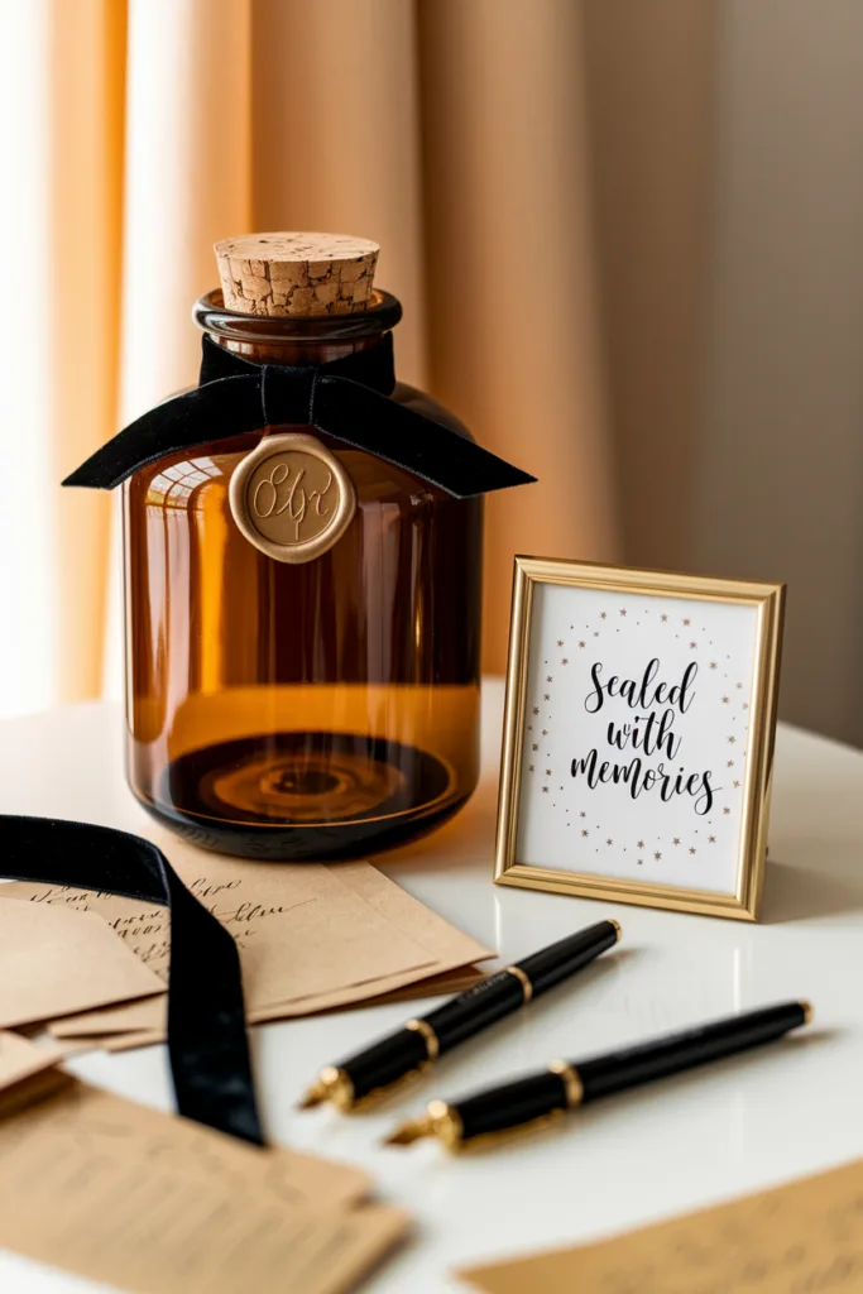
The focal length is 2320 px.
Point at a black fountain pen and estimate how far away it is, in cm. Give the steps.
Position in the image: (593, 1079)
Edge pixels: (387, 1141), (810, 1010)
Apparent size = √((810 − 387)² + (1141 − 1010)²) = 443 px
Actual size ≈ 12.2 cm
Depth = focal length × actual size ÷ apparent size = 2320 × 12.2 ÷ 443 = 63.9 cm
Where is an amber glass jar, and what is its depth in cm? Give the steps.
Position in the image: (306, 637)
Edge pixels: (289, 319), (310, 858)
Apparent size = √((310 − 289)² + (858 − 319)²) = 539 px
Actual size ≈ 18.3 cm
Depth = focal length × actual size ÷ apparent size = 2320 × 18.3 ÷ 539 = 78.8 cm
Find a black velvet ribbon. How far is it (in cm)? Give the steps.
Position in the image: (305, 402)
Edge pixels: (67, 477), (533, 477)
Apparent size = 533 − 67 = 466 px
Actual size ≈ 15.0 cm
Depth = focal length × actual size ÷ apparent size = 2320 × 15.0 ÷ 466 = 74.7 cm
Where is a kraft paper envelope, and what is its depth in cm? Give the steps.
Position in the image: (276, 1014)
Edge pixels: (54, 1036), (485, 974)
Apparent size = √((485 − 54)² + (1036 − 974)²) = 435 px
Actual size ≈ 12.7 cm
Depth = focal length × actual size ÷ apparent size = 2320 × 12.7 ÷ 435 = 67.7 cm
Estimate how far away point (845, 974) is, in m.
0.71
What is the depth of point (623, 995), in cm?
70.0
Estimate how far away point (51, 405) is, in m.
1.00
